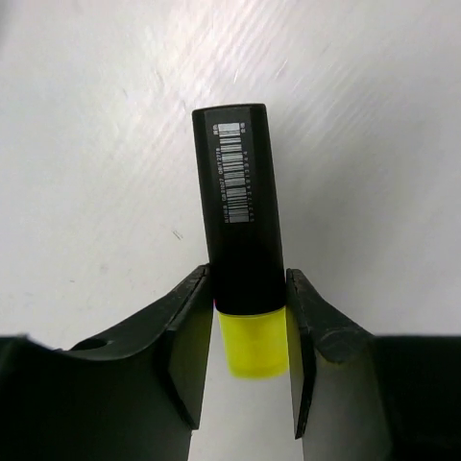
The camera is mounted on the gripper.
What gripper opening do I need for the marker at (230, 133)? A rough figure will do.
It measures about 3 cm.
Along whichever side is longest, how long is the marker at (230, 133)? A rough figure will do.
About 10 cm, I think.
Tell me how far into the scene the marker at (230, 133) sits, measured from the camera. A rough figure will do.
I'd say 13 cm.
